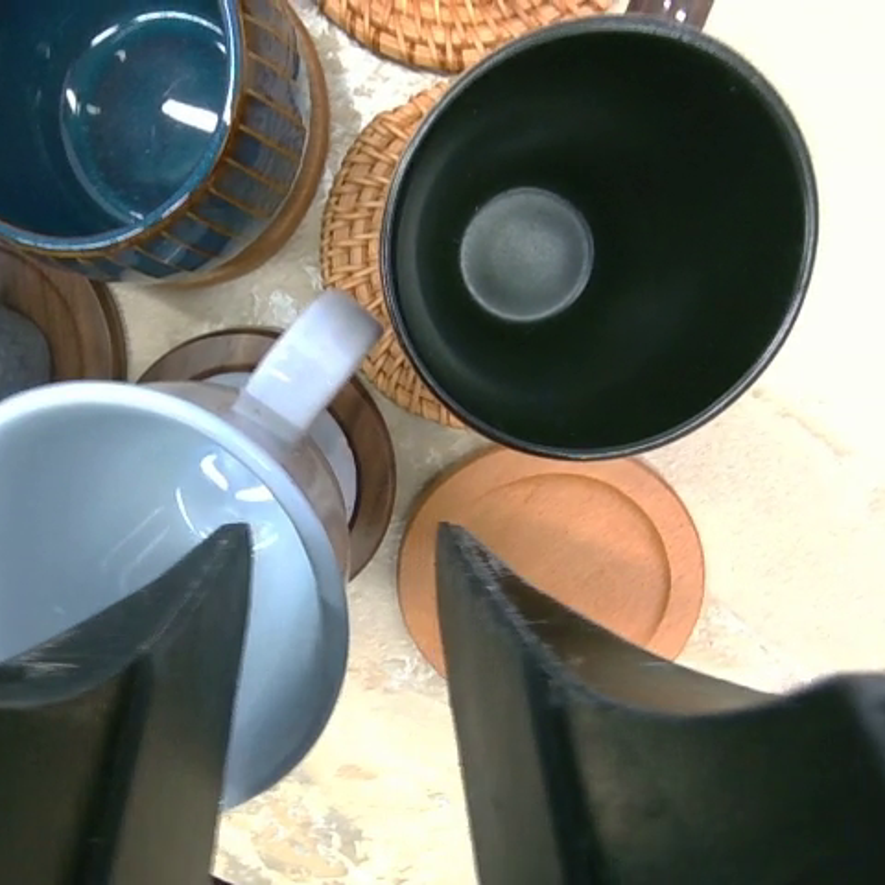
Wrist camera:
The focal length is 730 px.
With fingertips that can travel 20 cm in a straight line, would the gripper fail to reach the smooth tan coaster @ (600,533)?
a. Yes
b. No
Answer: b. No
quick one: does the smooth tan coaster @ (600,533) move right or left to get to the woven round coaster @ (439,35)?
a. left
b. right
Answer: a. left
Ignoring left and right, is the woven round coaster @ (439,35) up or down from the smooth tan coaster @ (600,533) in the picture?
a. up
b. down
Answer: a. up
